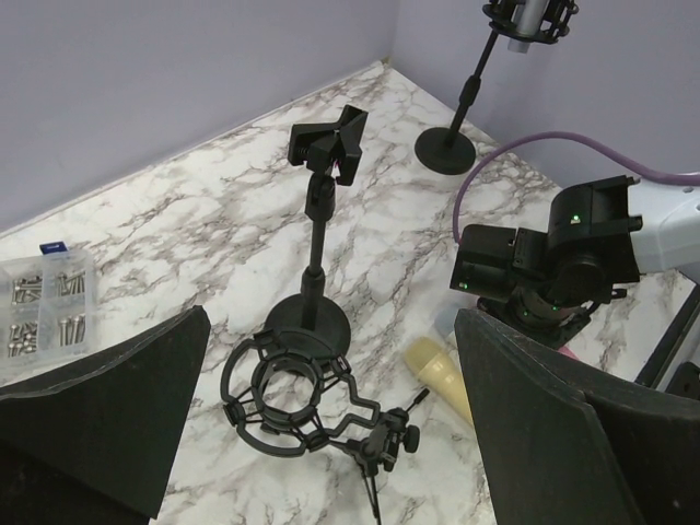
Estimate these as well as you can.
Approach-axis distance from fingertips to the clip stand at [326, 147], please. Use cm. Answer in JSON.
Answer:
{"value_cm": 16.0}
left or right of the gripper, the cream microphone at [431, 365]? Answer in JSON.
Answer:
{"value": "right"}
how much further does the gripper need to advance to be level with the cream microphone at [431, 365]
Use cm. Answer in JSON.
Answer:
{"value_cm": 15.0}
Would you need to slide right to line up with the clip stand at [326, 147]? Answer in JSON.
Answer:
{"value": false}
